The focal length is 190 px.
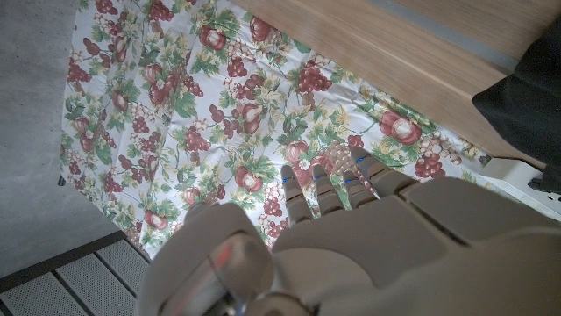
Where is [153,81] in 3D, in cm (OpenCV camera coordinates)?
(-40.5, -25.2, 61.7)

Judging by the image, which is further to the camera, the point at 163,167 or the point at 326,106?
the point at 163,167

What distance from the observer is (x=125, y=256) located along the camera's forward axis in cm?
118.8

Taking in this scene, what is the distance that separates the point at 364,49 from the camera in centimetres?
33.6

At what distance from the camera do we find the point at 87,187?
0.750 meters

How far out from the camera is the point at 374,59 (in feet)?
1.122

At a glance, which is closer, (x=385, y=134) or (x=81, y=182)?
(x=385, y=134)

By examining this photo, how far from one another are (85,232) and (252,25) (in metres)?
1.418

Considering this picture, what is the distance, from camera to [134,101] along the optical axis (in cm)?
62.7

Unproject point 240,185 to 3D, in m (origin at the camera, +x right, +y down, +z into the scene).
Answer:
(-0.117, 0.048, 0.558)

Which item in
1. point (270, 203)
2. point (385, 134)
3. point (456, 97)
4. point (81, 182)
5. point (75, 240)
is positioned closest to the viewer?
point (456, 97)

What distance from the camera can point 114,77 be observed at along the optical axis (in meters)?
0.623

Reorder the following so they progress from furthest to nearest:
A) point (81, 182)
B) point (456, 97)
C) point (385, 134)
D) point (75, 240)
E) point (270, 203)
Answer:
point (75, 240)
point (81, 182)
point (270, 203)
point (385, 134)
point (456, 97)

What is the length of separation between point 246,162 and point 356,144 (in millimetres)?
296

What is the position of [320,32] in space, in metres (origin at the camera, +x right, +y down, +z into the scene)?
(0.076, -0.242, 0.380)

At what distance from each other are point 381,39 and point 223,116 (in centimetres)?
45.5

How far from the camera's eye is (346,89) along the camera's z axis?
1.530ft

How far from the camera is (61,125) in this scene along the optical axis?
0.711 m

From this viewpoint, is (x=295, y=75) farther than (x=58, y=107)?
No

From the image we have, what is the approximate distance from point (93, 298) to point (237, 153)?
109.6 centimetres

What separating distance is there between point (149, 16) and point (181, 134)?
320 mm

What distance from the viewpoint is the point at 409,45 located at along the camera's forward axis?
25.8cm

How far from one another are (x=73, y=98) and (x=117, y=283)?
903 mm
